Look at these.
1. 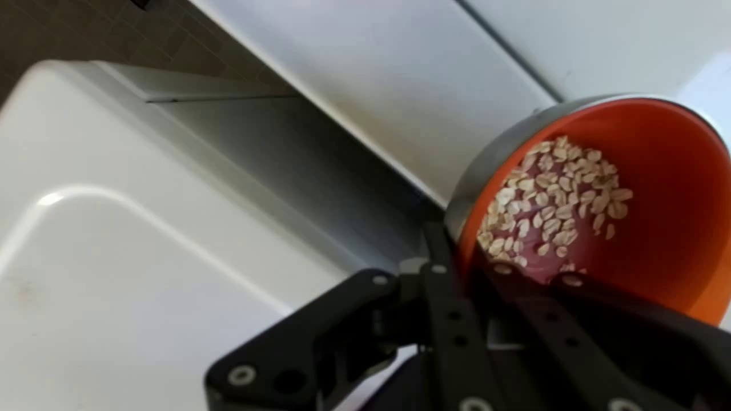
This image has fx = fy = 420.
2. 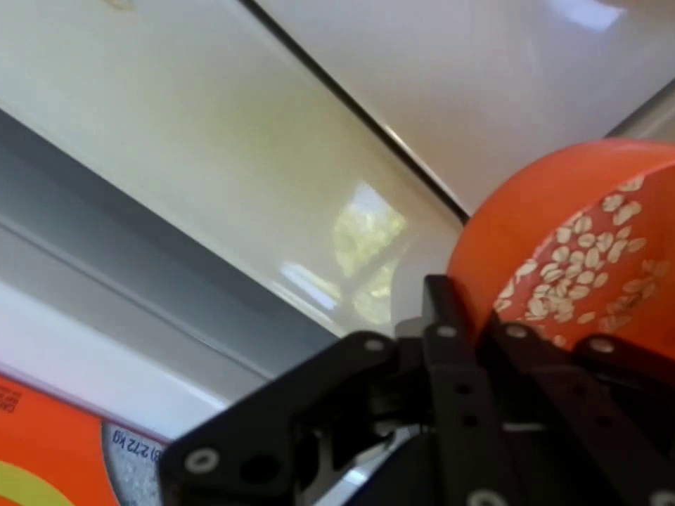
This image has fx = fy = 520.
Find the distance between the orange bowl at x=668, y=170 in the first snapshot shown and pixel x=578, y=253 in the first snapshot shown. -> 0.053 m
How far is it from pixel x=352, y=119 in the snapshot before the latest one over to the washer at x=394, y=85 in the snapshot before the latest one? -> 0.027 m
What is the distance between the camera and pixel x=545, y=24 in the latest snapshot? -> 0.192 m
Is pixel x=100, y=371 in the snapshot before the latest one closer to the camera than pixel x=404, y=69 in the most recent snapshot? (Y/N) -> N
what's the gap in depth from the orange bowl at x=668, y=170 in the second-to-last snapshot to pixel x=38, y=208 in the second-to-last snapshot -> 0.043 m
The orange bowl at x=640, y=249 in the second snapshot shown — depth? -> 0.187 m
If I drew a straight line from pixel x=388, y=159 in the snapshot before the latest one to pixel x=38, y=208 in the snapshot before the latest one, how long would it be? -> 0.182 m
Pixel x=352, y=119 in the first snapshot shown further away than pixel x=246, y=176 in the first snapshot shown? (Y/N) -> N
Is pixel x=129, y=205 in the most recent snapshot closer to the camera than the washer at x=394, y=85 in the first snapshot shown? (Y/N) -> N
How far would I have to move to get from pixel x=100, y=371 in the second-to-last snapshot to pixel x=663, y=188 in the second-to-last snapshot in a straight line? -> 0.308 m
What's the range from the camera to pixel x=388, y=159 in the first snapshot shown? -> 0.218 m
